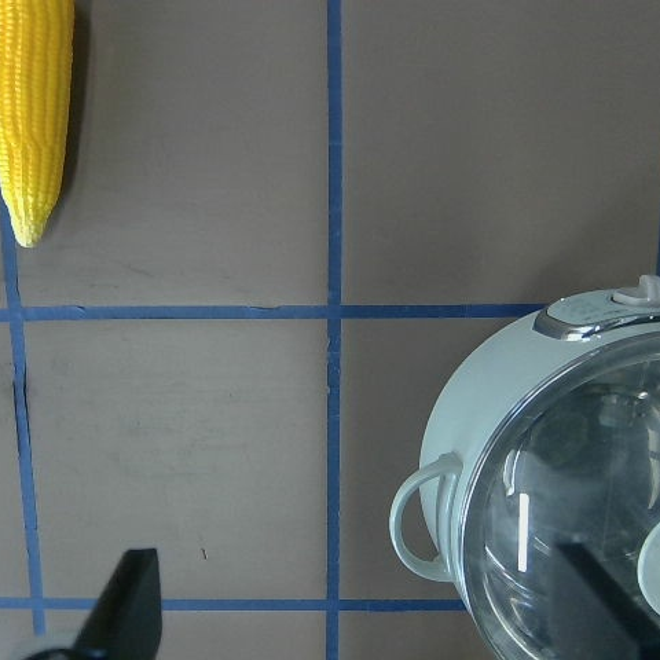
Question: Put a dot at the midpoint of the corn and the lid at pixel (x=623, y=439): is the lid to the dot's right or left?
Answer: right

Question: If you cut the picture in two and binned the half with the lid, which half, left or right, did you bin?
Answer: right

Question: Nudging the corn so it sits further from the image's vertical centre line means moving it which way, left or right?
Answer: left

